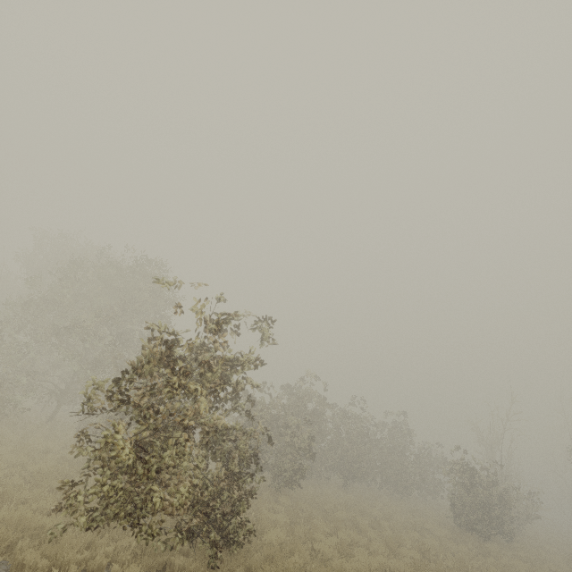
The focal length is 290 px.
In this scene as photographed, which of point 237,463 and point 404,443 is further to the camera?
point 404,443

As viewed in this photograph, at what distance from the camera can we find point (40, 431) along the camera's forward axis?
15.3 meters

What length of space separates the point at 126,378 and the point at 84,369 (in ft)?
52.2

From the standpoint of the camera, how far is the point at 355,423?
23000 mm

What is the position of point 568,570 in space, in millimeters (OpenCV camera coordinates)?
(15415, 15513, 15586)

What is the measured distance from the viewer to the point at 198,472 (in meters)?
6.42

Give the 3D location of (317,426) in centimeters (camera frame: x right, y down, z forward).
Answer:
(237, 1054, 2141)

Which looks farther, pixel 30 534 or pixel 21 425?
pixel 21 425

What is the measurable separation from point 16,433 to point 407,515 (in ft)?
74.4

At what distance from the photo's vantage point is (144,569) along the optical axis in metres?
6.64

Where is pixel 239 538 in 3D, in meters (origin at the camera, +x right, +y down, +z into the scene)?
(-1.17, 6.32, 7.16)

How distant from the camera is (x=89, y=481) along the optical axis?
10461mm

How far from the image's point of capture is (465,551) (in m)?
13.9

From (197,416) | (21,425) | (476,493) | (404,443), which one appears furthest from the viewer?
(404,443)

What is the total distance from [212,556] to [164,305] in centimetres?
1749

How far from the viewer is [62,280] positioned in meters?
16.4

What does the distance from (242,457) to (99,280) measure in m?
16.2

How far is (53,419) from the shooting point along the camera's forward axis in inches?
696

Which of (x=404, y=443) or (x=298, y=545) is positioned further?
(x=404, y=443)

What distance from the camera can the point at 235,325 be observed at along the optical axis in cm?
809

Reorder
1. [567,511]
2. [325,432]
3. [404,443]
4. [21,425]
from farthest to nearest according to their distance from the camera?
[567,511] > [404,443] > [325,432] > [21,425]

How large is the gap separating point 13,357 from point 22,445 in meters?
5.30

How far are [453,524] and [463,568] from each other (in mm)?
12269
